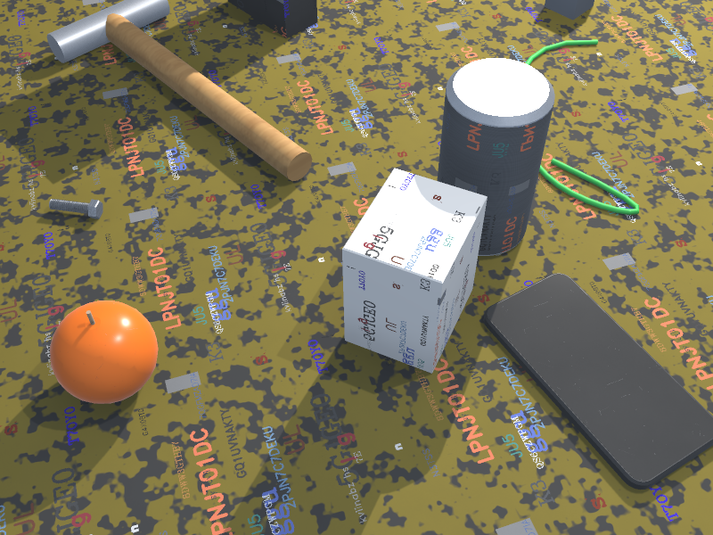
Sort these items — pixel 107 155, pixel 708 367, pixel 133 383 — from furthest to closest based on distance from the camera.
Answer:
pixel 107 155 → pixel 708 367 → pixel 133 383

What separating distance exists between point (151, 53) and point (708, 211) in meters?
0.460

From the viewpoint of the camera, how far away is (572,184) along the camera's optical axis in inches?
24.19

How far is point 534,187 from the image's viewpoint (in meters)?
0.537

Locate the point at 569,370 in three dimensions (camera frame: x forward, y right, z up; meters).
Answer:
(0.496, 0.129, -0.063)

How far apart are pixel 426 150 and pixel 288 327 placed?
199 millimetres

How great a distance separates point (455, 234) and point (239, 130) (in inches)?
9.39

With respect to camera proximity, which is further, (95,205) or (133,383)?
(95,205)

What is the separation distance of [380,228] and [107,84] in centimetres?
35.3

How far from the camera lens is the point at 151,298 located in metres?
0.545

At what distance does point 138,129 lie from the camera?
659 millimetres

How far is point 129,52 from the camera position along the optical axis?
70.4 centimetres

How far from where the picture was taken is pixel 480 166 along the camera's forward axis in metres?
0.502

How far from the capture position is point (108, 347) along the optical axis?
45.5cm

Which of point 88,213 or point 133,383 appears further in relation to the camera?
point 88,213

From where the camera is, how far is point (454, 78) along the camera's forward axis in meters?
0.500

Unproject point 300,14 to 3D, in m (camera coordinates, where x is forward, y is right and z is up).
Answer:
(0.736, -0.050, 0.228)
